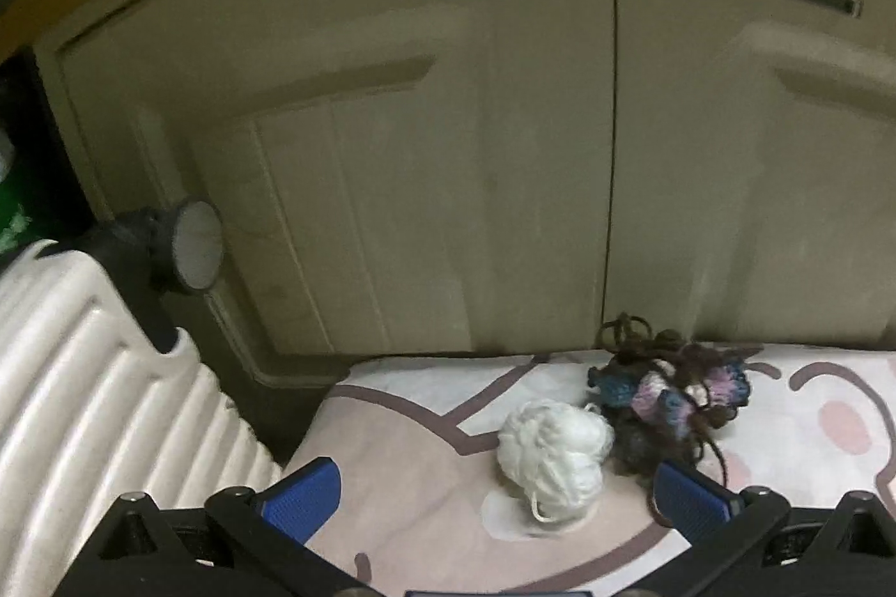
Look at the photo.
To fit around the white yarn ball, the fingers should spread 60 mm.
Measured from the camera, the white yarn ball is 234 mm away.
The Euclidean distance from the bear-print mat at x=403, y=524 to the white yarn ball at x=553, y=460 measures 95 mm.
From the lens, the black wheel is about 191 mm away.
